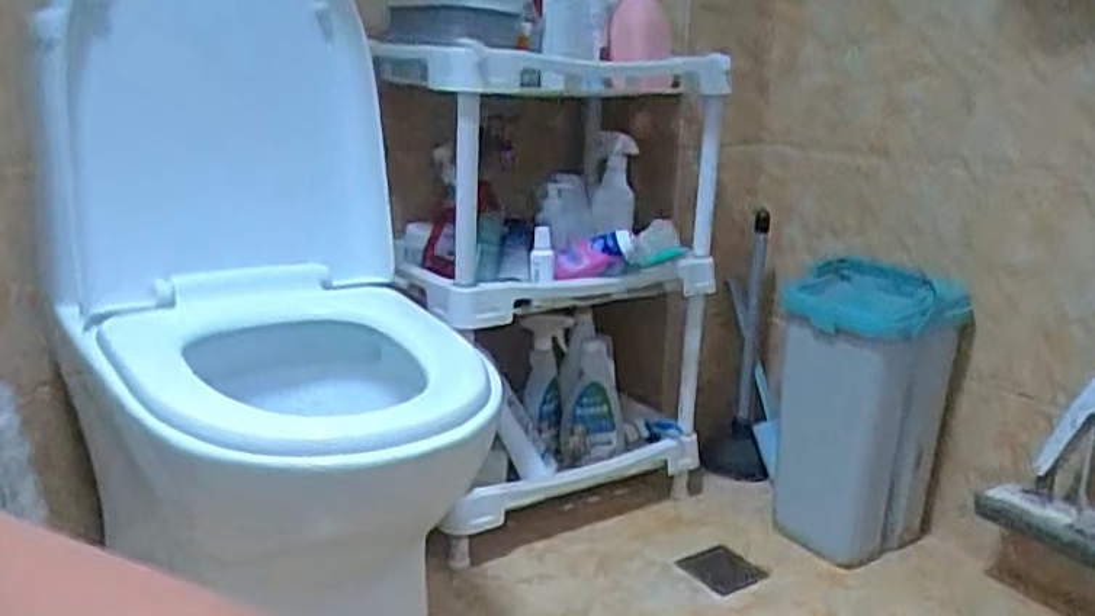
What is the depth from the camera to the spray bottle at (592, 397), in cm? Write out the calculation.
Edge pixels: (588, 308), (588, 464)
Actual span parallel to the image plane ≈ 24.8 cm
Span in pixels = 464 - 308 = 156 px
Focal length ≈ 910 px
Distance from the camera = focal length · actual span / span in pixels = 910 · 24.8 / 156 = 144.7 cm
